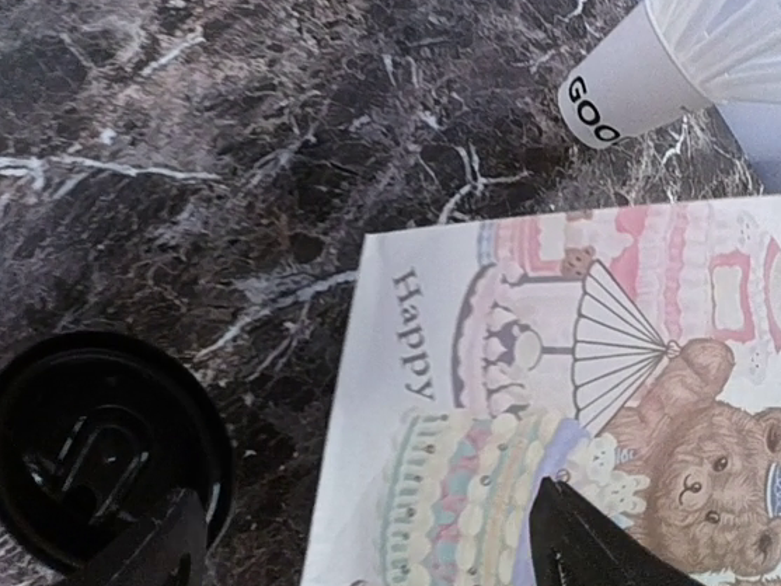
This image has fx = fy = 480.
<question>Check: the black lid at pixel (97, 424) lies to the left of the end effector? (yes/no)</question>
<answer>Yes</answer>
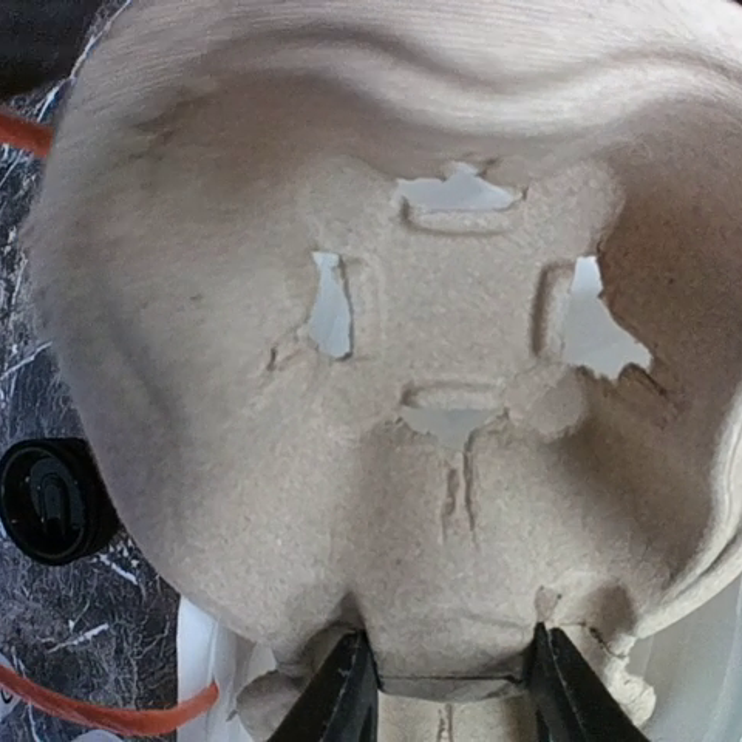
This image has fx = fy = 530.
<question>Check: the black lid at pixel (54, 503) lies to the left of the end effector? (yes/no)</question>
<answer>Yes</answer>
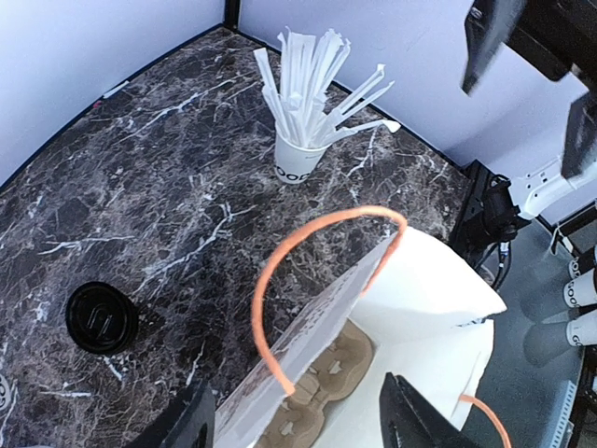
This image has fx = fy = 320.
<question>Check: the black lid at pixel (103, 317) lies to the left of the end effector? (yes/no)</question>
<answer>Yes</answer>
